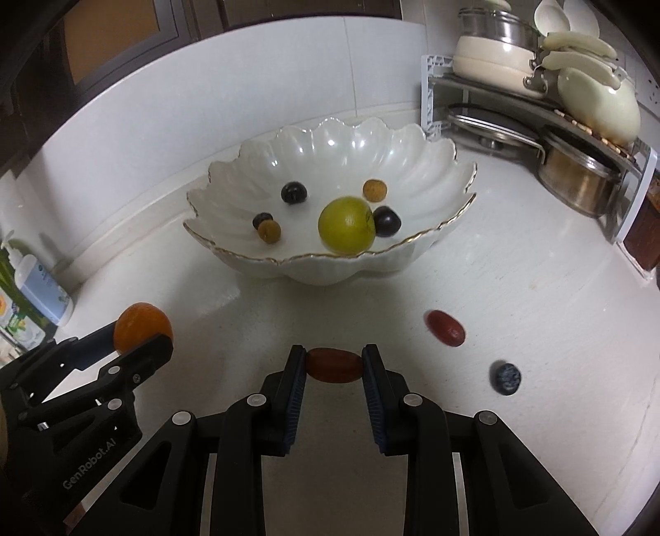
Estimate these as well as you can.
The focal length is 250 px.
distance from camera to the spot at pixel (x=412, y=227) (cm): 22
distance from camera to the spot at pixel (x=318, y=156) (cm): 32
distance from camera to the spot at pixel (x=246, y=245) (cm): 23
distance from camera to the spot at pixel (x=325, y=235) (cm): 20
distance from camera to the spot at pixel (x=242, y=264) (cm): 16
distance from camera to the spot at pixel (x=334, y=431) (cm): 14
